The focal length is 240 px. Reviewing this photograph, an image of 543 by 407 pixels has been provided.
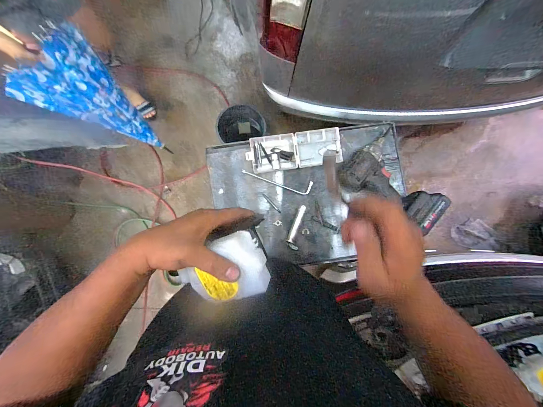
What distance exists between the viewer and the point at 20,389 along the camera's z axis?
241 millimetres

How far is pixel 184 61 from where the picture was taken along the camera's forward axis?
1536 millimetres

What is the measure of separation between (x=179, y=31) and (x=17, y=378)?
185.0cm

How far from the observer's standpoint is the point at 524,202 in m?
1.43

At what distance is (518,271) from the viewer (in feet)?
3.29

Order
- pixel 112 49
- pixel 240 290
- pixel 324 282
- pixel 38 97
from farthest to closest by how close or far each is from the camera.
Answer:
pixel 112 49 > pixel 38 97 > pixel 324 282 > pixel 240 290

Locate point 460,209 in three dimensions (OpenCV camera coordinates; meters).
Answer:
(1.185, 0.036, 1.512)

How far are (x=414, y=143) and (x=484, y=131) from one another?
1.344 ft

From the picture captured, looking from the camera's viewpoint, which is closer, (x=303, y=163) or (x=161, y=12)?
(x=303, y=163)

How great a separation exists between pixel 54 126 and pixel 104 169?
40.9cm

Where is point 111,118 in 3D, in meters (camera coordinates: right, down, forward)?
(-0.606, -0.321, 0.916)

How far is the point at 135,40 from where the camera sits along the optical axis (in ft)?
4.93

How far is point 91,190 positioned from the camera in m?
1.39

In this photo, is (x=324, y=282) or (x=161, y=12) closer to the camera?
(x=324, y=282)

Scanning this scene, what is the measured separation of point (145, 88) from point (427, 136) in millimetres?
1811

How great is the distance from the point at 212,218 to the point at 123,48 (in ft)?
5.61

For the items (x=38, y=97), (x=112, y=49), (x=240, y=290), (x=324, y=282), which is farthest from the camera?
(x=112, y=49)

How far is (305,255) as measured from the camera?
58.9cm

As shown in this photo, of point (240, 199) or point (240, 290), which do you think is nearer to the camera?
point (240, 290)

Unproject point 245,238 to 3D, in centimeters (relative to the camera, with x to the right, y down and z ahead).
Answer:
(-3.3, 4.5, 31.1)

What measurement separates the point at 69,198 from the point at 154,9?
129.0 cm

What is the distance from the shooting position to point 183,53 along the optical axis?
1.54 m

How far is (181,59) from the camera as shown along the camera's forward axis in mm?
1536
